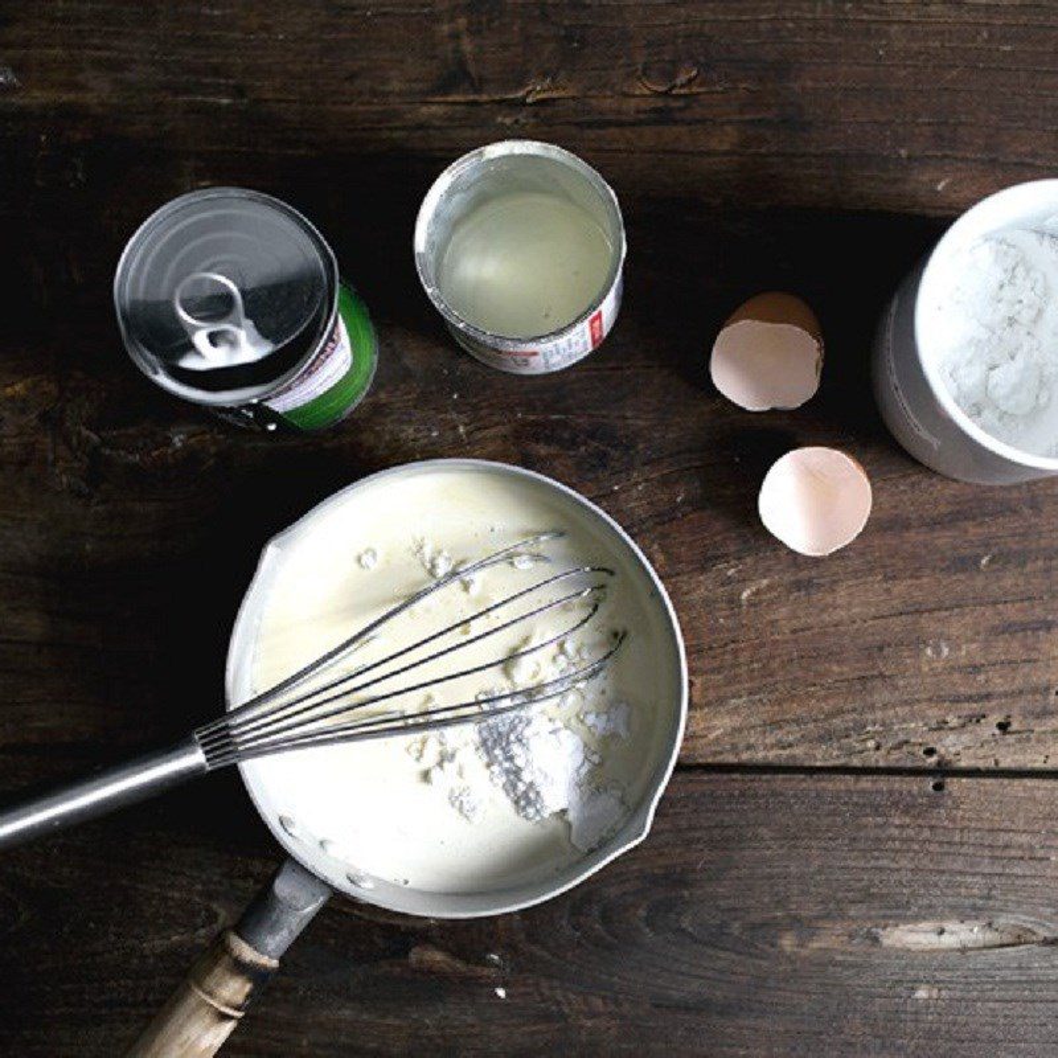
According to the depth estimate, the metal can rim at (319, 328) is 27 inches from the camera.
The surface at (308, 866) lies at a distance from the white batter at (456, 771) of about 3 inches.
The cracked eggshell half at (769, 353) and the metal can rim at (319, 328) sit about 6 inches from each other.
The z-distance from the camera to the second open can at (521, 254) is 29 inches.
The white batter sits 28 inches from the camera.
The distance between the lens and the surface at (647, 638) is 29 inches.
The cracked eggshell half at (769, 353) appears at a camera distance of 29 inches.
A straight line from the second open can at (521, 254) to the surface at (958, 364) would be 6 inches long.
